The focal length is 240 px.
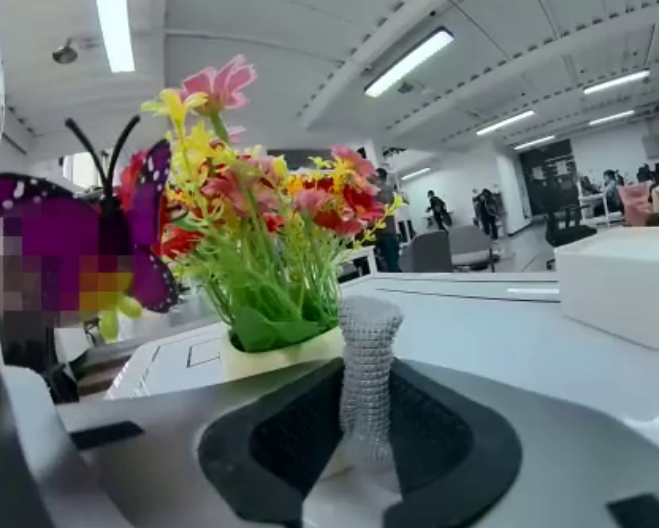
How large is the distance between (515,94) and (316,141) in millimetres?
3931

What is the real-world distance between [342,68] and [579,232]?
11.077ft

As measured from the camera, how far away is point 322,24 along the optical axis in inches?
65.30

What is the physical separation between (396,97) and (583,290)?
4.09 m

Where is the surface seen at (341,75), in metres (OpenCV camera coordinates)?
(0.076, -2.271, 2.396)

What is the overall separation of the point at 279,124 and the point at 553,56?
13.993 ft

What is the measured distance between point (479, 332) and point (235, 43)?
2.87 metres

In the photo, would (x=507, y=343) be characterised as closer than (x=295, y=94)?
Yes

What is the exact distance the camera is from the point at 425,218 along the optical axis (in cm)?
457.6

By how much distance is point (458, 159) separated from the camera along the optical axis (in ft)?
13.81

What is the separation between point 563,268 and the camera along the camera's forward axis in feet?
0.54

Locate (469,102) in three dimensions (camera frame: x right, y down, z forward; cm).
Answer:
(249.5, -295.9, 331.8)

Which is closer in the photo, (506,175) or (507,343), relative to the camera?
(507,343)

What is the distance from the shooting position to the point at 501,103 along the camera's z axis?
3.33 metres

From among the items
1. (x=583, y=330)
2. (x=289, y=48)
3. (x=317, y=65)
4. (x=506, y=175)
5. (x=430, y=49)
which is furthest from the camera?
(x=506, y=175)

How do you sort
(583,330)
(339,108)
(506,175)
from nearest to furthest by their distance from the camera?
(583,330) → (339,108) → (506,175)

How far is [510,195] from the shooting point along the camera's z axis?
13.756 feet

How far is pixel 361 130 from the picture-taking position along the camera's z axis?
4162mm

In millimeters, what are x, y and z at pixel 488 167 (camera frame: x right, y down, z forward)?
(3336, -2032, 4110)

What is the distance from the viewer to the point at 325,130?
3.98 m

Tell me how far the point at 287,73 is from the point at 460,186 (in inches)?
150.64

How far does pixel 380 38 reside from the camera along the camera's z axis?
1.76m

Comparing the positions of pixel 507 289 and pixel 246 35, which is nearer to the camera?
pixel 507 289
